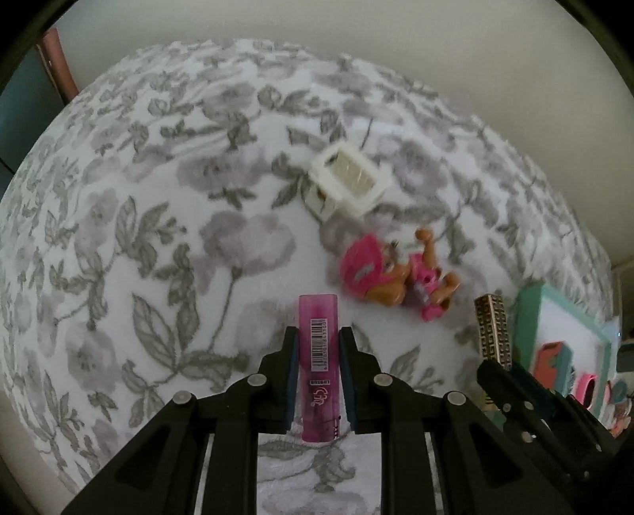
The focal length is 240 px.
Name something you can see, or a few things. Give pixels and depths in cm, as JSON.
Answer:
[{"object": "translucent pink tube", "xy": [318, 357], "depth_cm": 11.2}, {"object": "floral-clothed bench", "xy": [159, 238], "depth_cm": 15.4}]

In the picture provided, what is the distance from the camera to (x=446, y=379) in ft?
0.479

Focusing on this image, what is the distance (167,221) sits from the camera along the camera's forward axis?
6.22 inches

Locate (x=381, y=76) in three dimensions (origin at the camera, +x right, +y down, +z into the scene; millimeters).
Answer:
(89, -266, 243)

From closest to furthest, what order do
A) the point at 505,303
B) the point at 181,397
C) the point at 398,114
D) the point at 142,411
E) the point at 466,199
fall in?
the point at 181,397, the point at 142,411, the point at 505,303, the point at 466,199, the point at 398,114

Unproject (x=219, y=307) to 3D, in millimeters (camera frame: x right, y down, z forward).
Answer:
(-61, 23, 146)

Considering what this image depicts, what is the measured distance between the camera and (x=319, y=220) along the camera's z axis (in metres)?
0.170

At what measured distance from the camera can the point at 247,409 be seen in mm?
63

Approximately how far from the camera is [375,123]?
0.678 feet

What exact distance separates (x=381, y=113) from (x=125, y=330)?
309 mm

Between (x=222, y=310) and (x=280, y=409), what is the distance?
0.308ft

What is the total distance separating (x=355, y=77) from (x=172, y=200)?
26.3 cm

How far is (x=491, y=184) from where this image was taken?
0.670 feet

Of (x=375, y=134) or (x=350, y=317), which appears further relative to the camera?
(x=375, y=134)

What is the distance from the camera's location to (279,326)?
14.7 cm

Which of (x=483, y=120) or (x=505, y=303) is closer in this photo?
(x=505, y=303)

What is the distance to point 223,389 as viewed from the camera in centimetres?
13.2

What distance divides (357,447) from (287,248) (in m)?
0.143
